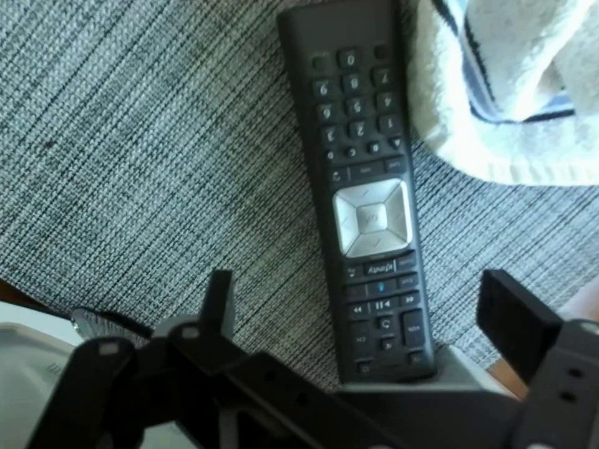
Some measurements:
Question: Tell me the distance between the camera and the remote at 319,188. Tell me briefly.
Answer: About 21.2 cm.

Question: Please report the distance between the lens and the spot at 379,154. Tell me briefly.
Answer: Maybe 20.5 cm.

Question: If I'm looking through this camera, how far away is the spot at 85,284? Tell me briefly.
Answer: Looks like 23.4 cm.

